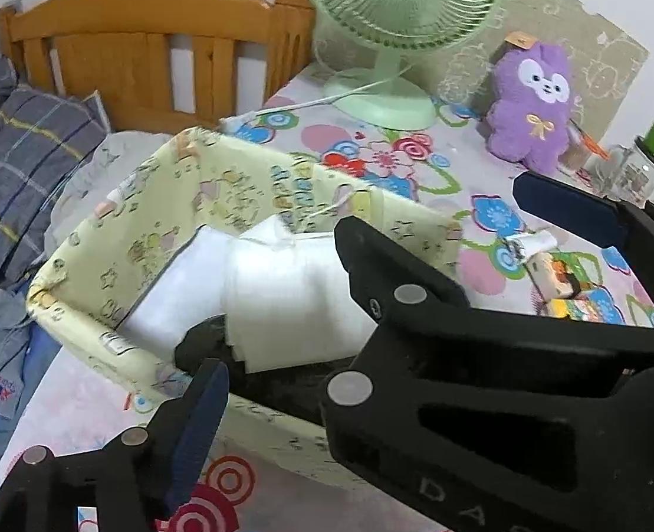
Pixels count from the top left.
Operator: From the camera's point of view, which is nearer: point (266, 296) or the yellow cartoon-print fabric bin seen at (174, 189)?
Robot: point (266, 296)
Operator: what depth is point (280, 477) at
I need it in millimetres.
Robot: 195 millimetres
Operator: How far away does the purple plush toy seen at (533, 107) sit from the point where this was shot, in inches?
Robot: 16.8 inches
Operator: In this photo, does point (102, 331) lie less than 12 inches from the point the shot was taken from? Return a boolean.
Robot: true
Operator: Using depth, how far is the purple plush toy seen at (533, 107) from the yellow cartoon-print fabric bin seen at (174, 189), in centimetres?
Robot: 48.3 centimetres
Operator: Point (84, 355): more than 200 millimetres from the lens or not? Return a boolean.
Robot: false
